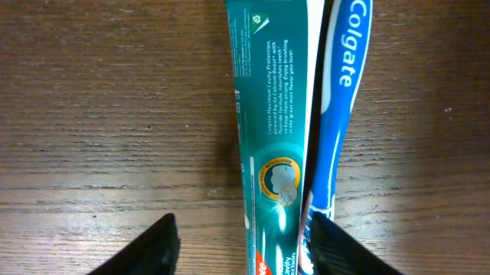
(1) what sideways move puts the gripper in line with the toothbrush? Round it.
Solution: 3 cm to the right
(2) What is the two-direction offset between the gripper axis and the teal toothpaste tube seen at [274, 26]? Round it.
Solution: 1 cm to the right, 7 cm up
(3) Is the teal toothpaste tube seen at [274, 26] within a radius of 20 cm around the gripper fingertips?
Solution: yes
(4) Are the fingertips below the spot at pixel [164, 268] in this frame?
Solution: no
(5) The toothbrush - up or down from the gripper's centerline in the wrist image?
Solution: up
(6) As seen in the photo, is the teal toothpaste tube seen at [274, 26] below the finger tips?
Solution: no
